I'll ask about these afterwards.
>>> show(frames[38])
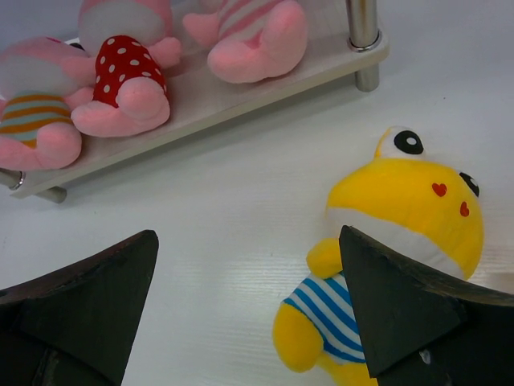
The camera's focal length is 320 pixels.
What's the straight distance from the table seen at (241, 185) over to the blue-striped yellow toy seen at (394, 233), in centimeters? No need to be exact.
Roughly 19 centimetres
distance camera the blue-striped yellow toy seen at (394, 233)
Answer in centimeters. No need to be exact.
Roughly 21 centimetres
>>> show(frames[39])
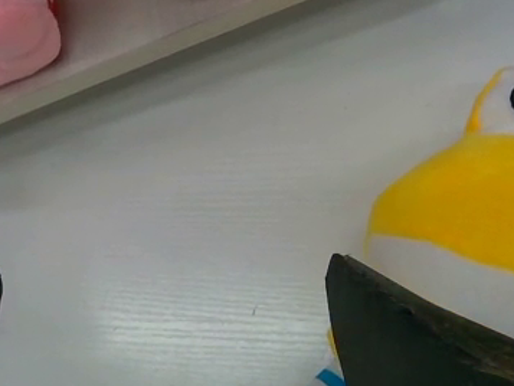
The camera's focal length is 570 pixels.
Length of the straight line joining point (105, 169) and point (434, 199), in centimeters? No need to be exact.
Roughly 22 centimetres
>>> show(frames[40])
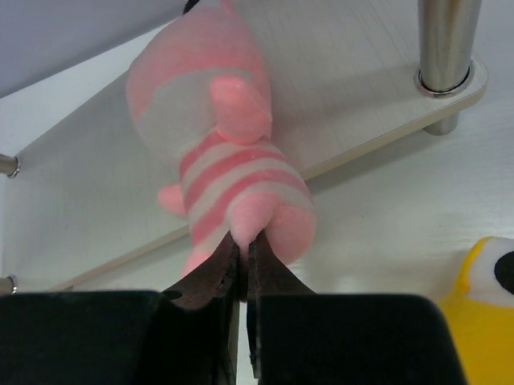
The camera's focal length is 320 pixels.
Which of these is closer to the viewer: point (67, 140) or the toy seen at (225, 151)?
The toy seen at (225, 151)
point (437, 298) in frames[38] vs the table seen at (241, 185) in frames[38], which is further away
The table seen at (241, 185) in frames[38]
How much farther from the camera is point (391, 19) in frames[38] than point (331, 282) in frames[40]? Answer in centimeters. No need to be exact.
11 centimetres
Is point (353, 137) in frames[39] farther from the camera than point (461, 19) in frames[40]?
Yes
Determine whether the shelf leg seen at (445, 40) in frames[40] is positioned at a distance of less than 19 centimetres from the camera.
Yes
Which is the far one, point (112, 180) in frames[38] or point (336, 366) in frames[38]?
Point (112, 180) in frames[38]
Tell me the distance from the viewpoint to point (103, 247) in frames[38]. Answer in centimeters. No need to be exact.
Roughly 41 centimetres
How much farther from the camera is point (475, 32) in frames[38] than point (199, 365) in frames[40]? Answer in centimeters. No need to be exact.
27 centimetres
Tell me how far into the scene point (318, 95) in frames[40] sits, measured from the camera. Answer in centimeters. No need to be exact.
Roughly 23 centimetres
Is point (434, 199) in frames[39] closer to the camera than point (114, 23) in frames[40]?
Yes
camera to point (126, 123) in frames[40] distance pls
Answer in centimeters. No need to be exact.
Roughly 32 centimetres
